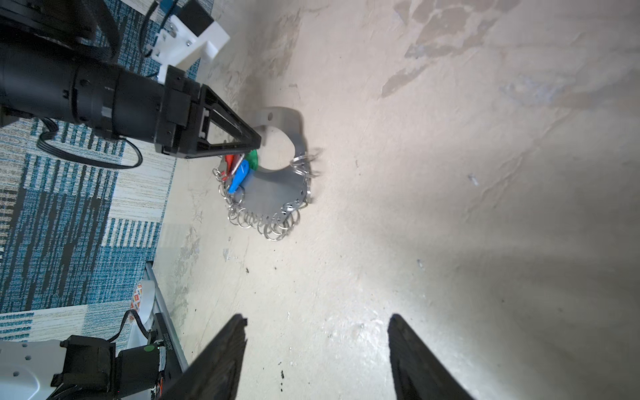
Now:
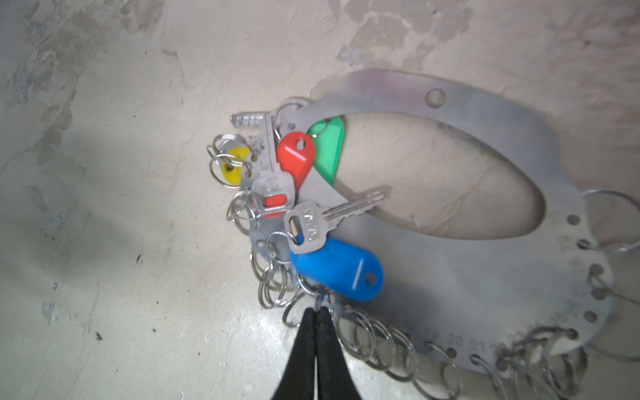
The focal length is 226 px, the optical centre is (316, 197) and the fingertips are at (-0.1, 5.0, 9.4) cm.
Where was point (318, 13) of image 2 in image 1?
[391, 26]
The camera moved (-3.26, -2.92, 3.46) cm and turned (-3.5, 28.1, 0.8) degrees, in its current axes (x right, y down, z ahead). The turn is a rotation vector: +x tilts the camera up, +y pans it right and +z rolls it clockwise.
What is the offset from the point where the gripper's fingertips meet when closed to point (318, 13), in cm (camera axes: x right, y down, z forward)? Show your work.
Same point in image 1: (391, 26)
Lens distortion: small
Without the rotation = (391, 26) rotated by (3.5, -28.1, -0.8) degrees = (275, 10)
Shift in x = 275 - 318 = -43 px
Pixels from centre = 275 - 316 = -41 px
Depth = (focal length · move right - pixels from centre · move ahead) / shift = (226 · (-3.26) - (-41) · 3.46) / (-43) = (-736.76 - (-141.86)) / (-43) = -594.9 / (-43) = 13.8 cm
Right of the camera ≈ 0.1 cm
Down from the camera ≈ -10.5 cm
From the fingertips = (right, down, depth) - fingertips = (0.1, -10.5, 13.8) - (-0.1, 5.0, 9.4) = (0.2, -15.5, 4.4) cm
Between the fingers? no
